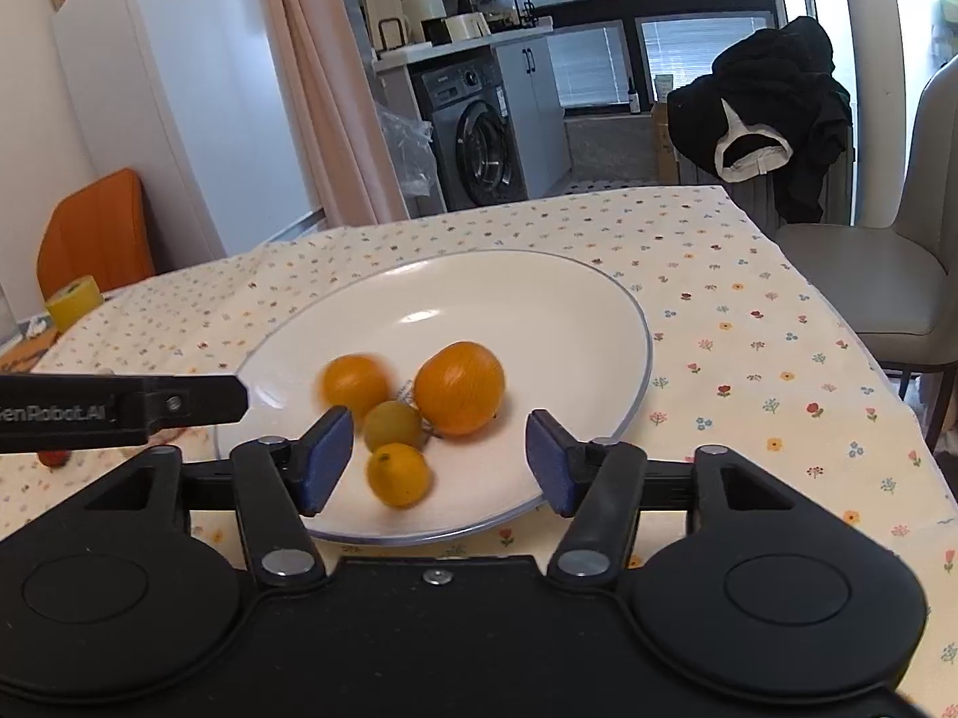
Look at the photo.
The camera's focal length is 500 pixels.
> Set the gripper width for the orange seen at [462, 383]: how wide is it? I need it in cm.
Roughly 3.9 centimetres
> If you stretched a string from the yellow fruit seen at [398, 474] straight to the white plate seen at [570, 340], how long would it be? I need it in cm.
Roughly 11.2 centimetres
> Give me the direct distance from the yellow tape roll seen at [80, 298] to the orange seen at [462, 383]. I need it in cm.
Roughly 55.8 centimetres
